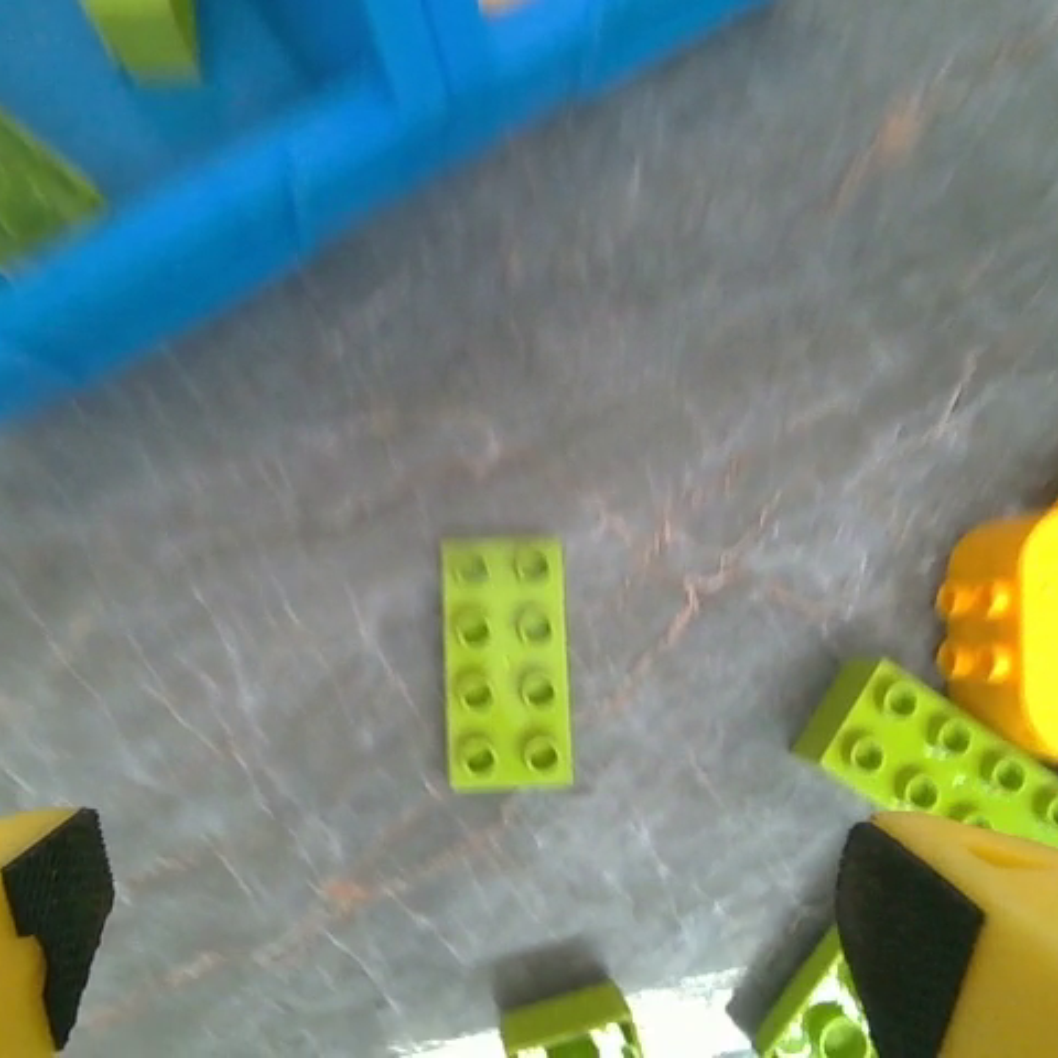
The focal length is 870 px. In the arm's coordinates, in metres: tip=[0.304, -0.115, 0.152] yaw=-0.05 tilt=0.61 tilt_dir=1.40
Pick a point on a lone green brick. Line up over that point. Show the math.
Lone green brick: pixel (508, 662)
Spot straight below the gripper: (440, 746)
Error right in the image ≈ 0.018 m
Error up in the image ≈ 0.022 m
Image right, in the arm's axes = (cos(yaw), sin(yaw)) = (cos(-0.05), sin(-0.05)) = (0.999, -0.050)
Image up, in the arm's axes = (-sin(yaw), cos(yaw)) = (0.050, 0.999)
Move = error right × image right + error up × image up = 0.018 × (0.999, -0.050) + 0.022 × (0.050, 0.999) = (0.019, 0.021) m
Goal = tip + move = (0.304, -0.115) + (0.019, 0.021) = (0.323, -0.094) m
Distance to move = √(0.019² + 0.021²) = 0.028 m
Already lined up (within 0.02 m)? 0.028 ≥ 0.02, so no
